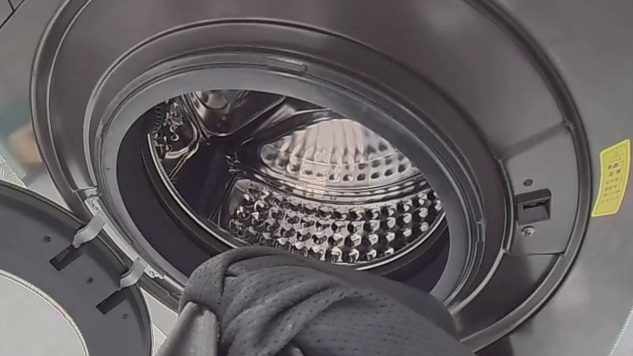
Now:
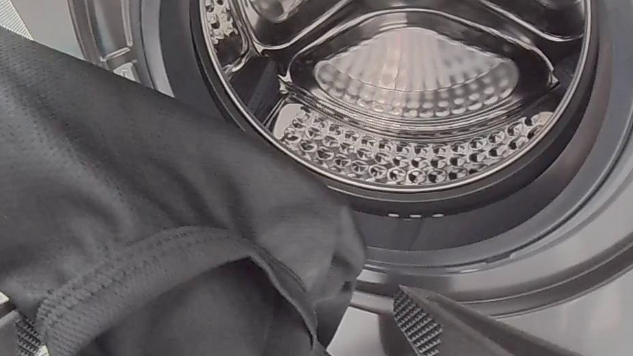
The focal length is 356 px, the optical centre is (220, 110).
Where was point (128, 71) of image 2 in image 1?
[96, 202]
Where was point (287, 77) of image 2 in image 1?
[235, 158]
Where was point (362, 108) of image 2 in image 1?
[302, 182]
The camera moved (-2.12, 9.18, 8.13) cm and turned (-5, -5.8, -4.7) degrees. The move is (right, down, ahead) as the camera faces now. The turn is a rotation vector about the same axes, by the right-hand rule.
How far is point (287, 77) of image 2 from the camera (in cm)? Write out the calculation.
Same point in image 1: (235, 158)
Lens distortion: small
Without the rotation = (235, 158) rotated by (5, 5.8, 4.7) degrees = (268, 129)
Shift in y = 129 - 77 = 52 px
Pixels from centre = 129 - 110 = 19 px
Depth = (focal length · move down - pixels from centre · move ahead) / shift = (356 · 9.18 - 19 · 8.13) / 52 = (3268.08 - 154.47) / 52 = 3113.61 / 52 = 59.9 cm
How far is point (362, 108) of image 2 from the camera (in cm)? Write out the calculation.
Same point in image 1: (302, 182)
Lens distortion: too large to triangulate
Estimated depth ≈ 53.3 cm
